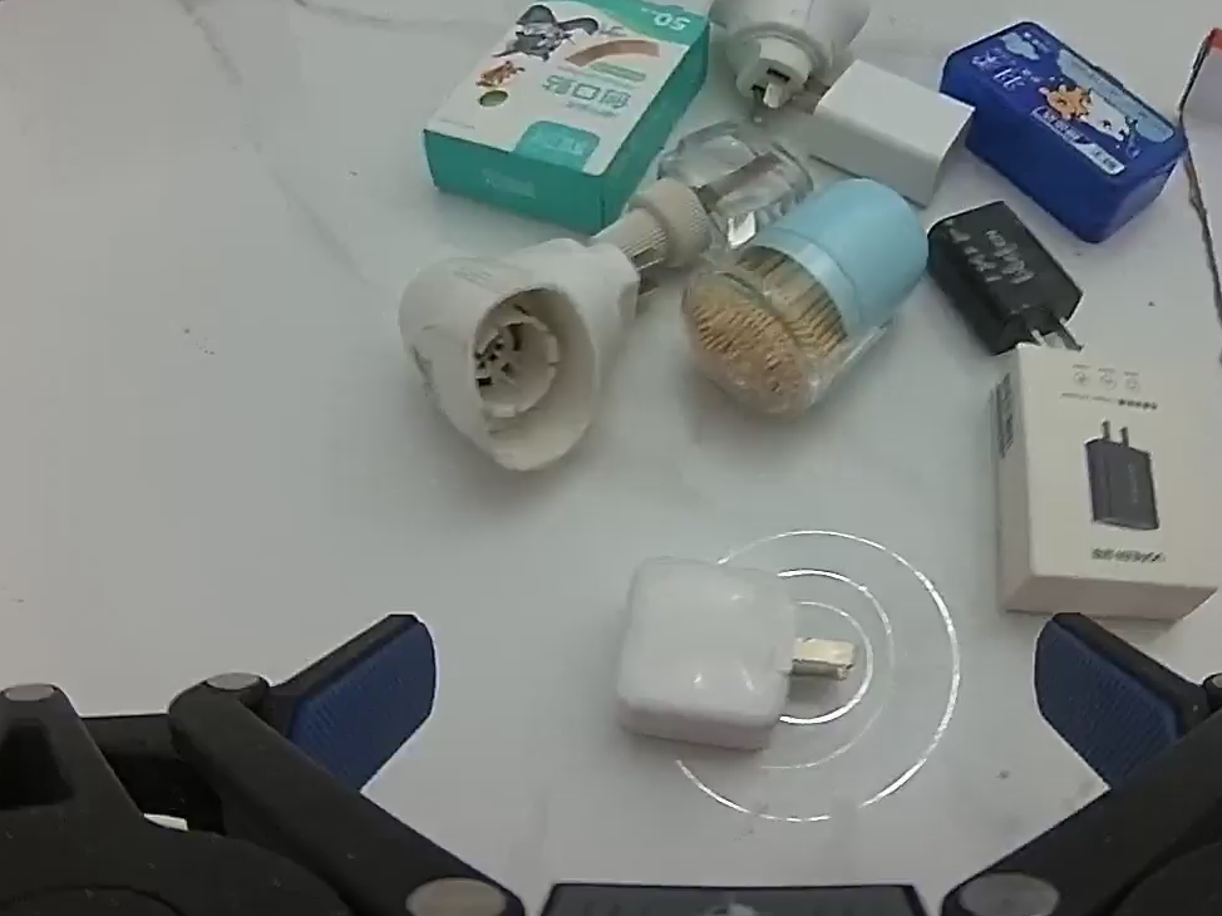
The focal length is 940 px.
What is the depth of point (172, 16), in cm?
38.4
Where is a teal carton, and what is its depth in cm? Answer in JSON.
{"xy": [550, 133], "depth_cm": 29.6}
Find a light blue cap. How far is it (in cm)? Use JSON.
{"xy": [856, 235], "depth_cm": 26.4}
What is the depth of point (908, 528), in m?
0.265
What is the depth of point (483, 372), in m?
0.257
